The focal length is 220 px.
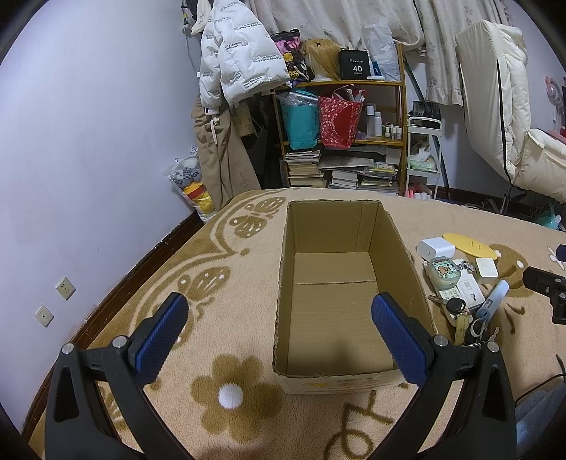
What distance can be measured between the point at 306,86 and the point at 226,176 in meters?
0.65

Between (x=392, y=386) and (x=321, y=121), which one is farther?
(x=321, y=121)

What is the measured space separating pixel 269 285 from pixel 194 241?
0.25 meters

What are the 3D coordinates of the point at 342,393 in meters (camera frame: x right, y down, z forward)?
(0.073, 0.188, 0.194)

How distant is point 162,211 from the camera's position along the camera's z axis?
3.730 ft

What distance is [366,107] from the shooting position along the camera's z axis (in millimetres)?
927

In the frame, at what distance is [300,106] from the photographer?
919 mm

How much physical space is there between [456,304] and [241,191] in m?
1.17

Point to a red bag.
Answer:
(340, 120)

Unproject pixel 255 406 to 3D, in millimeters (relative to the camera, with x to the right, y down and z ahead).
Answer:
(-28, 204, 193)

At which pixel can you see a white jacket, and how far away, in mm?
(240, 53), 637 mm

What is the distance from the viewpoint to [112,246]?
0.86 meters

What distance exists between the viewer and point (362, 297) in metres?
0.30

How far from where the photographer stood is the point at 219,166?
3.662 ft

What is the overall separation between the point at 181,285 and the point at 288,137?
38.18 inches

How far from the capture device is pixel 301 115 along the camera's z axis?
951mm

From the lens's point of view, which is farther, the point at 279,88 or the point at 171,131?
the point at 171,131

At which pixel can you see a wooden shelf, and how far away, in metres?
(377,141), 0.975 metres

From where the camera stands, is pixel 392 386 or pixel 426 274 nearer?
pixel 392 386

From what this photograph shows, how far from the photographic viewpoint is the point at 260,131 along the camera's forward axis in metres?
1.19
